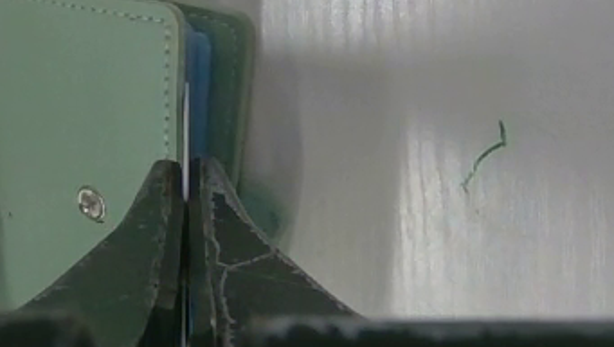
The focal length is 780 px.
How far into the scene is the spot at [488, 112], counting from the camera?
About 15.8 cm
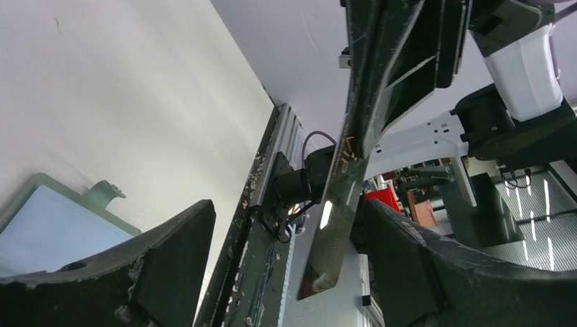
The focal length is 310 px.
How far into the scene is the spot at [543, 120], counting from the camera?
About 39.2 cm
